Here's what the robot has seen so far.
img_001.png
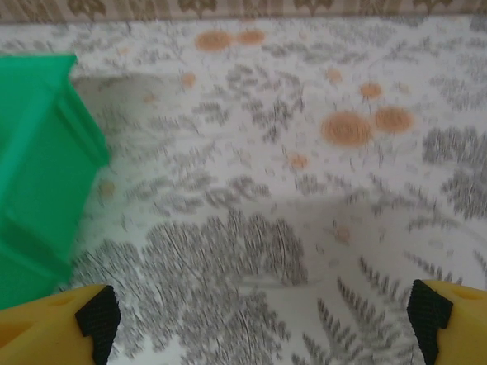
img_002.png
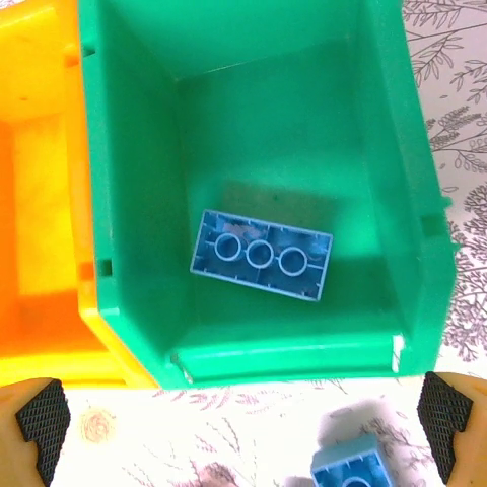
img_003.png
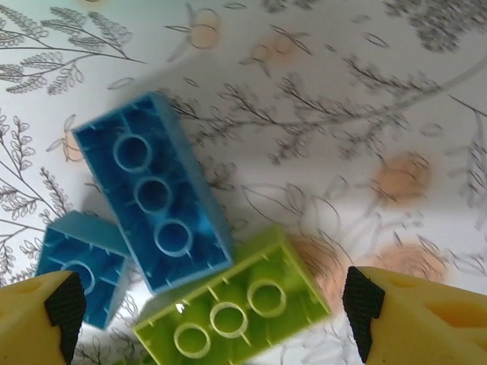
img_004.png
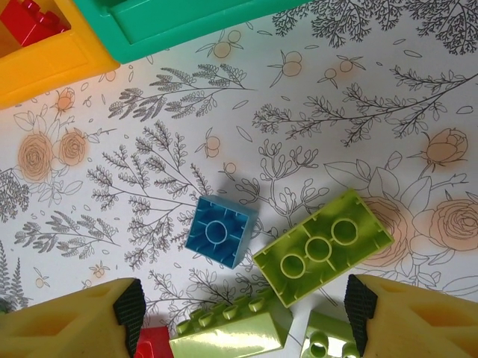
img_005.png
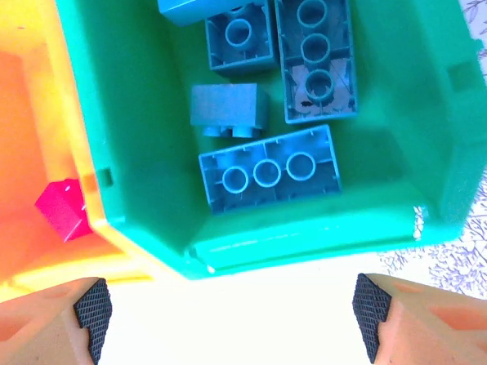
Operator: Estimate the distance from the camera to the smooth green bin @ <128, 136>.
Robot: Roughly 122 millimetres
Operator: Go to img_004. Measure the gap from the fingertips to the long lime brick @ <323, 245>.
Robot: Roughly 72 millimetres
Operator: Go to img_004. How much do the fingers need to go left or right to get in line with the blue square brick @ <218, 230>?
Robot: Left by 14 millimetres
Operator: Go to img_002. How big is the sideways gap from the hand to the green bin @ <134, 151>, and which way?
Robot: Left by 45 millimetres
